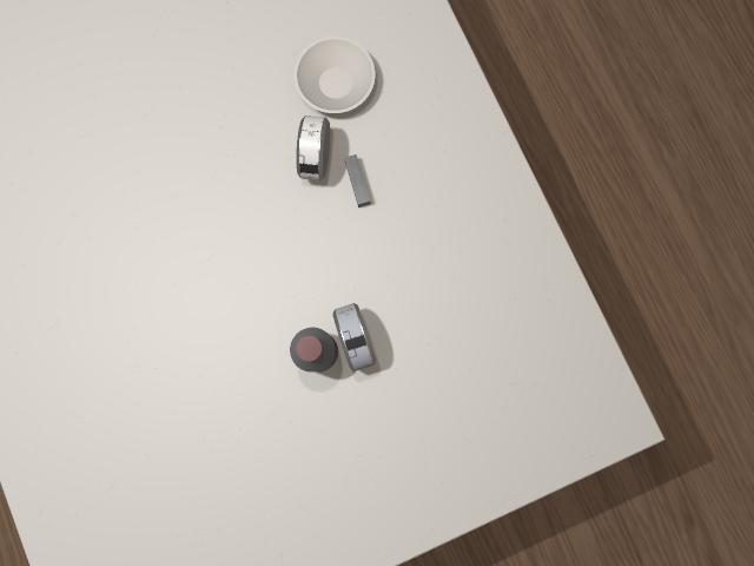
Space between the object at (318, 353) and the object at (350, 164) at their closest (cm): 18.2 cm
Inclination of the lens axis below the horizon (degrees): 82°
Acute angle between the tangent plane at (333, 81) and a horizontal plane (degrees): 0°
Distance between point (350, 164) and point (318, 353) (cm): 28.6 cm
